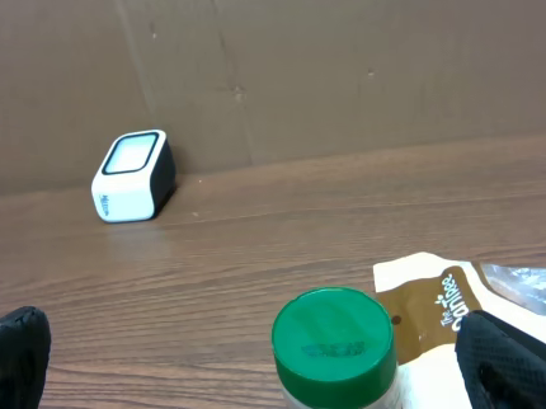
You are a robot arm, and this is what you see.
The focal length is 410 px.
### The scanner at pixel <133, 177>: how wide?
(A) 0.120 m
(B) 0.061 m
A

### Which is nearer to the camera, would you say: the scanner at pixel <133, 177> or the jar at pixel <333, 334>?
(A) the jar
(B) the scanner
A

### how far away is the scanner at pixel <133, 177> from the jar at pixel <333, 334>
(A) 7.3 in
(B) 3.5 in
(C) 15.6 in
C

